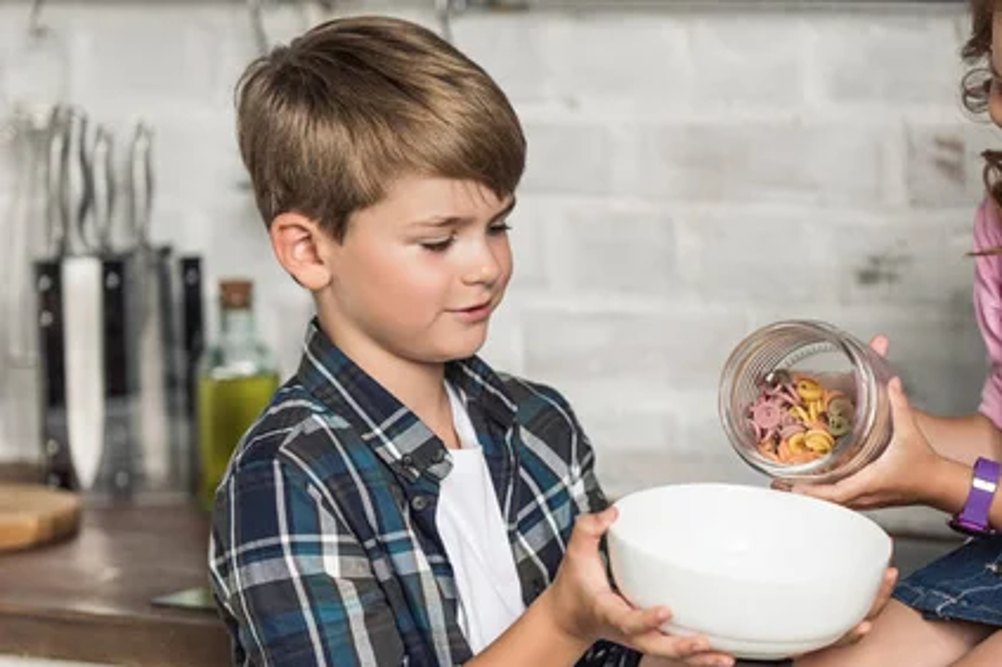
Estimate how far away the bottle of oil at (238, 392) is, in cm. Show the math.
Edges: (221, 281), (219, 482)
Actual size ≈ 15.7 cm
Apparent size = √((221 − 219)² + (482 − 281)²) = 201 px
Focal length ≈ 3340 px
Depth = focal length × actual size ÷ apparent size = 3340 × 15.7 ÷ 201 = 260.9 cm
